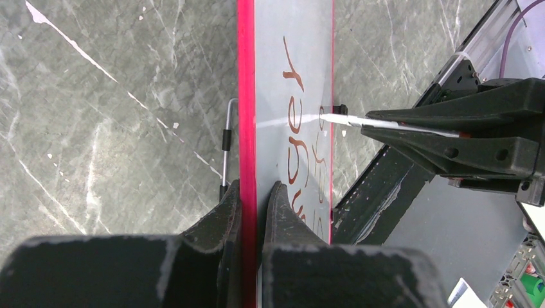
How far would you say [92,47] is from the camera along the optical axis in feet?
0.94

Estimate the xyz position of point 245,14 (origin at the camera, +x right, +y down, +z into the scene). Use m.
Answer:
(-0.010, -0.056, 0.110)

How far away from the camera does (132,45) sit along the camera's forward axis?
0.30 metres

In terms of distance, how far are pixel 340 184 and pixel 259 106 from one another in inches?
13.48

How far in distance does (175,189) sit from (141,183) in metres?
0.04

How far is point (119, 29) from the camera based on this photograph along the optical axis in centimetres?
29.3

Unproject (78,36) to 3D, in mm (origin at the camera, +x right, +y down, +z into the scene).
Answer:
(-197, -121, 279)

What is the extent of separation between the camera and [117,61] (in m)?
0.30

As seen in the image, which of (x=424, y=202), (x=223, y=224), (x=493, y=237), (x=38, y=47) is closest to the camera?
(x=223, y=224)

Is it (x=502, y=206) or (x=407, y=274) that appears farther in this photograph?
(x=502, y=206)

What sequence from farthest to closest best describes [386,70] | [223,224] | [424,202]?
1. [424,202]
2. [386,70]
3. [223,224]

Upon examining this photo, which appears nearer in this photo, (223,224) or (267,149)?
(223,224)

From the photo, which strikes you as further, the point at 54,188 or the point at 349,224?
the point at 349,224

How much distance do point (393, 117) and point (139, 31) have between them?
0.28 meters

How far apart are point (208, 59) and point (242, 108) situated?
249 mm

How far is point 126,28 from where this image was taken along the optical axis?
0.968ft

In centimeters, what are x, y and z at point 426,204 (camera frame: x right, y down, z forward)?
(29.0, 9.1, 51.7)

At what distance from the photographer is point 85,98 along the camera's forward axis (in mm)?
288

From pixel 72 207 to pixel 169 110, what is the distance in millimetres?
146

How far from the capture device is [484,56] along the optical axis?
53.8 centimetres

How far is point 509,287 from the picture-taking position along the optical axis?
2.168 feet

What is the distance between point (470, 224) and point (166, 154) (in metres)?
0.62

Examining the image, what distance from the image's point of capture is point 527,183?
17.0cm
